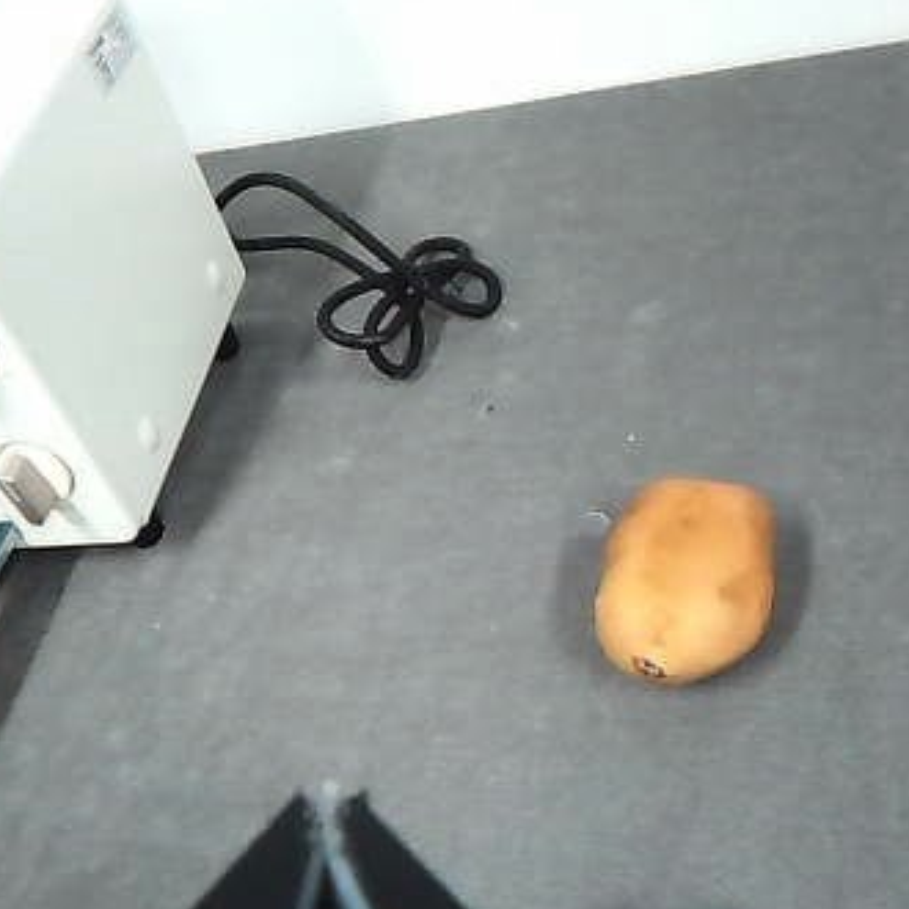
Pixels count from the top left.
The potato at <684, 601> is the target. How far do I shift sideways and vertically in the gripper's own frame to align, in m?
0.128 right, then 0.098 down

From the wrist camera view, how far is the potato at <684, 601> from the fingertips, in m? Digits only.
0.344

